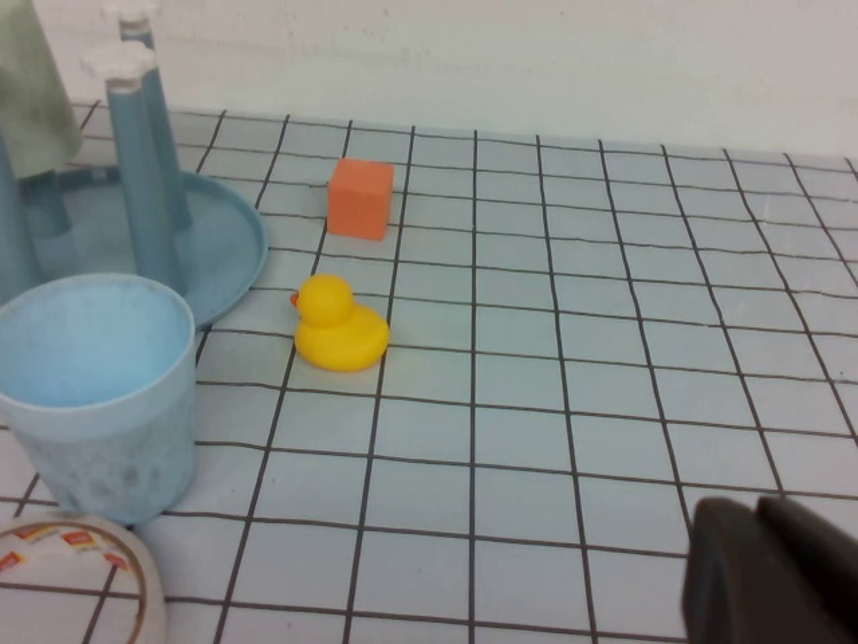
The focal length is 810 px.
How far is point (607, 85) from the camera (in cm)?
55.4
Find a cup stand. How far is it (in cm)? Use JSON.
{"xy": [201, 243], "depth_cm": 45.0}
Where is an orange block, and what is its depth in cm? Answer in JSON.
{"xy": [361, 197], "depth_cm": 45.3}
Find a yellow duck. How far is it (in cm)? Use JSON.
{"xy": [338, 325], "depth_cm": 38.5}
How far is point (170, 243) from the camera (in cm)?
39.1
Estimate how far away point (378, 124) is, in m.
0.572
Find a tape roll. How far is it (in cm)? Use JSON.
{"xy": [74, 569], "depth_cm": 30.1}
